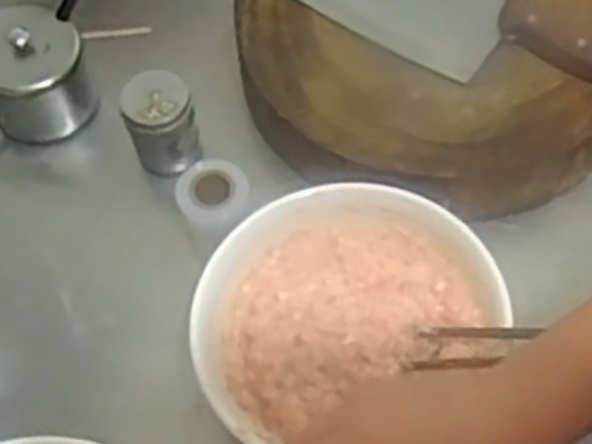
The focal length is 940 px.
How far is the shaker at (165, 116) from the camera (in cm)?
70.9
